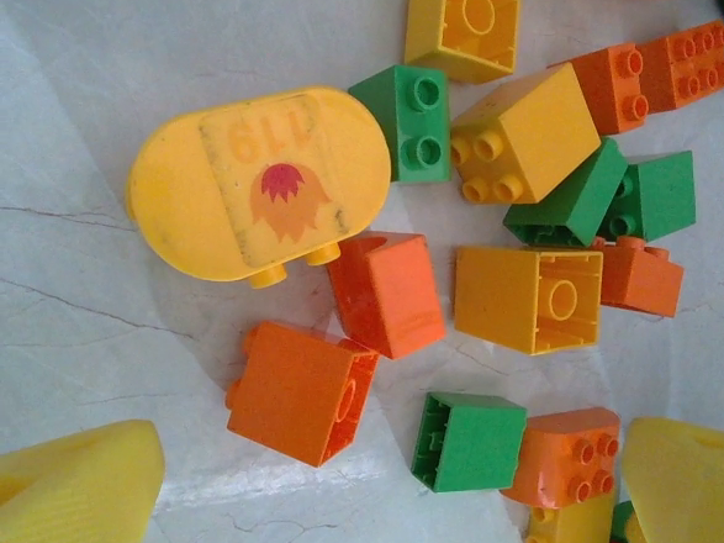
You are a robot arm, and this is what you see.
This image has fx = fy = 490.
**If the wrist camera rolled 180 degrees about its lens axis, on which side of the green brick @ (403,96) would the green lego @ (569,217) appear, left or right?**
left

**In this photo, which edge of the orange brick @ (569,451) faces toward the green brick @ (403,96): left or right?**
left

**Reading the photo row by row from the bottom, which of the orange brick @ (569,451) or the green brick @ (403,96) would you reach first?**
the orange brick

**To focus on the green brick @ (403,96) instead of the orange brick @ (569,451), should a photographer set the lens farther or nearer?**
nearer

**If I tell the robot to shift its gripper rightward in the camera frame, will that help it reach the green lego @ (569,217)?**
yes

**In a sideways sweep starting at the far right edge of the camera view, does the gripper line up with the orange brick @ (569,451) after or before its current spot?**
before

